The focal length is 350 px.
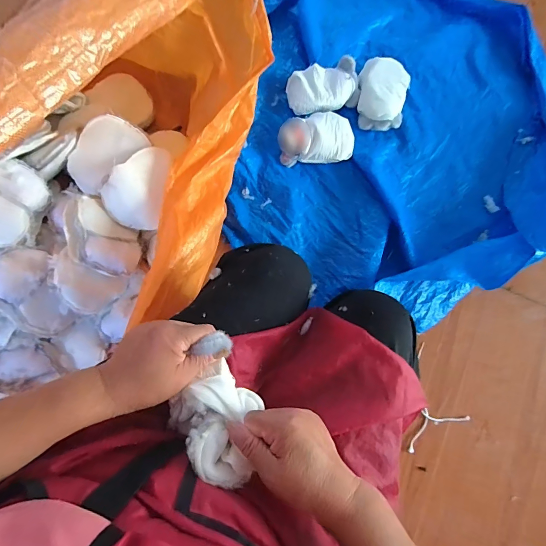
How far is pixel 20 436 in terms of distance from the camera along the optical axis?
0.962 ft

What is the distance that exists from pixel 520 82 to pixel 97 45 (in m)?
1.025

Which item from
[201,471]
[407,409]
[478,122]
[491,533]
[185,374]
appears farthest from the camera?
[478,122]

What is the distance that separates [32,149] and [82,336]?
15.34 inches

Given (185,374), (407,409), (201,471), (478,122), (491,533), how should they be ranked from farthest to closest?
(478,122) > (491,533) > (407,409) > (185,374) > (201,471)

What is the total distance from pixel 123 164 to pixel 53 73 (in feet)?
1.044

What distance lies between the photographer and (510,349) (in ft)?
2.614

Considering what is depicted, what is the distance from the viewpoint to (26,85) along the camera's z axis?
36.8 cm

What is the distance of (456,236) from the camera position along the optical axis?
0.836m

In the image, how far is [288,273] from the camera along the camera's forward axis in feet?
1.578

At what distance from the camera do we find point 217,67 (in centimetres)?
74.7

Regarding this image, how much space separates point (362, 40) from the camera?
36.94 inches

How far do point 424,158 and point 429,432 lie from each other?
25.55 inches

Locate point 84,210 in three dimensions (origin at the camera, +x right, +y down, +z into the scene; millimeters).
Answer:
(-369, -122, 687)

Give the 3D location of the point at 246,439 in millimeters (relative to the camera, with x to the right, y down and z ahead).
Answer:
(-24, 155, 327)

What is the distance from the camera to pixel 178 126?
85.9 cm

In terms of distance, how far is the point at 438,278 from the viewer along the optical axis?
707mm

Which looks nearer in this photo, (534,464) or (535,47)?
(534,464)

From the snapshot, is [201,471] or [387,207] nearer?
[201,471]

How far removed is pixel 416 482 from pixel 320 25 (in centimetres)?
112.1

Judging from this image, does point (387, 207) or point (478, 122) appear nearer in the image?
point (387, 207)

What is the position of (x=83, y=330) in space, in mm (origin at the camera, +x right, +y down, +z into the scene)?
(-395, 120, 732)

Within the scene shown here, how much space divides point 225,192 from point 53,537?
0.626 meters
